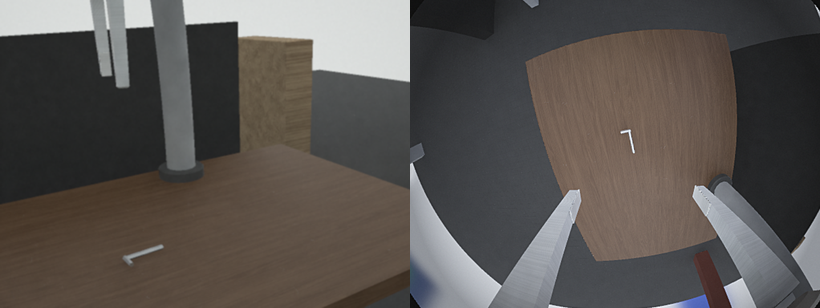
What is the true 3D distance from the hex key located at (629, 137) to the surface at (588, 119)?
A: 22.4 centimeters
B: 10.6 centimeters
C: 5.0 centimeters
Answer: B
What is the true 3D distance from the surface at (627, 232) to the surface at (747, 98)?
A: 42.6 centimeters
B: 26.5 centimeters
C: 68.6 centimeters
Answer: C
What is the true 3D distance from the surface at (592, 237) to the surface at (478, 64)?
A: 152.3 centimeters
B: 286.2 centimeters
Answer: A
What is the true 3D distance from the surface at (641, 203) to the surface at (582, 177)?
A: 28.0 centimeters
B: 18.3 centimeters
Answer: B
